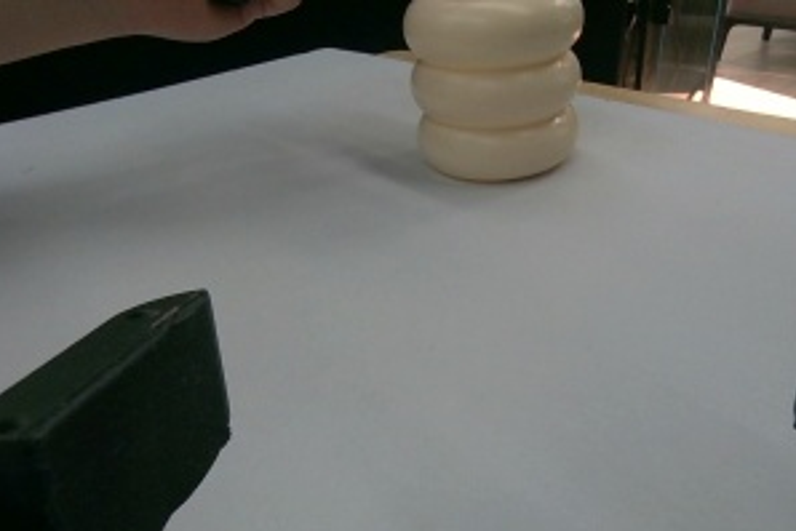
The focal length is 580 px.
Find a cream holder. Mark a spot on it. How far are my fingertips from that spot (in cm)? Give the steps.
Where the fingertips would meet: pixel (515, 353), depth ≈ 11.2 cm
Cream holder: pixel (498, 86), depth ≈ 31.6 cm
Ahead = object depth − fingertip depth = 31.6 − 11.2 = 20.4 cm
Right of the fingertips ≈ 0.7 cm
Down from the fingertips ≈ -13.4 cm
Straight-line distance = √(ahead² + right² + down²) = √(20.4² + 0.7² + (-13.4)²) = 24.4 cm
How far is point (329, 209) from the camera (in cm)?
34.0
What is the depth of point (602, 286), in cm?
25.8
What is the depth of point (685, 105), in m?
0.504
